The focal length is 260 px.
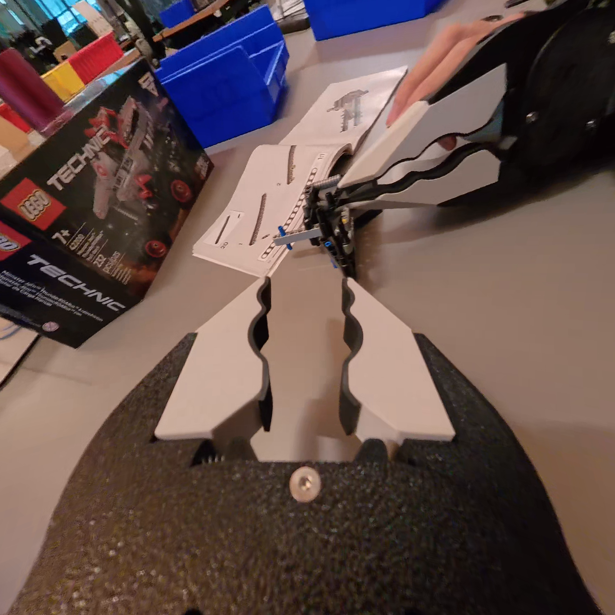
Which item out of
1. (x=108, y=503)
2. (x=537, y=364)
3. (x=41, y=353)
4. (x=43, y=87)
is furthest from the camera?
(x=43, y=87)

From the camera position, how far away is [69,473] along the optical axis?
208mm

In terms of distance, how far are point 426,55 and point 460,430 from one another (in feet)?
0.715

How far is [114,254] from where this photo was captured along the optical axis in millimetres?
269

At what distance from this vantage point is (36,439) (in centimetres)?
23.8

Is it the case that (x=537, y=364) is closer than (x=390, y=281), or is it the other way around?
(x=537, y=364)

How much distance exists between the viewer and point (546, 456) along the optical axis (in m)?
0.123

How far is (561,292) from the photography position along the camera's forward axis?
15.8 centimetres

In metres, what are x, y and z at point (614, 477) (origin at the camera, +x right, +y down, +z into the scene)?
(0.135, 0.075, 0.113)

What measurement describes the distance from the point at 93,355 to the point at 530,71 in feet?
1.357

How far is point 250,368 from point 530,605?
0.229ft

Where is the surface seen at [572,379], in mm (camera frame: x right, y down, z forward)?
(139, 38, 135)

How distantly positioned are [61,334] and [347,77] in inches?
21.58

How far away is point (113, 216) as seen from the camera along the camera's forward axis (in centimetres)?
27.0

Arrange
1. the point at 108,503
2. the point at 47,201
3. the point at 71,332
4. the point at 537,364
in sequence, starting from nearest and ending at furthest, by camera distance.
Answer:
the point at 108,503, the point at 537,364, the point at 47,201, the point at 71,332

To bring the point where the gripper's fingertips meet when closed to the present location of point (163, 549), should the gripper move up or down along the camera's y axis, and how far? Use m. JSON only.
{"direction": "down", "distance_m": 0.054}

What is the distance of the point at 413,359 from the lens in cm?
8.4

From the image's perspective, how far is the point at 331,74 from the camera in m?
0.464

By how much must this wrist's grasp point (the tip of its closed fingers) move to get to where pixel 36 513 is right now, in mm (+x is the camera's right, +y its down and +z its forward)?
(-208, 173, 46)

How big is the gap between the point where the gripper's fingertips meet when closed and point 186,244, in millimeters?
244

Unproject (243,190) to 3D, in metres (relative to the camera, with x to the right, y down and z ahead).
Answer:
(-0.082, -0.151, 0.332)

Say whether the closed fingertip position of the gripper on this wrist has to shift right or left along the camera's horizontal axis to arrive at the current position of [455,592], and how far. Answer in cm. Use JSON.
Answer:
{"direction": "right", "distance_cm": 2.2}

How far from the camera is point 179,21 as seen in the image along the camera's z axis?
2317 mm

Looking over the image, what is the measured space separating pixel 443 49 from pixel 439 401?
210mm

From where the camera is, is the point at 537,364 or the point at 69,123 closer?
the point at 537,364

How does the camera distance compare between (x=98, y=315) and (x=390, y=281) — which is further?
(x=98, y=315)

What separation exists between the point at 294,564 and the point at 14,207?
30.2 cm
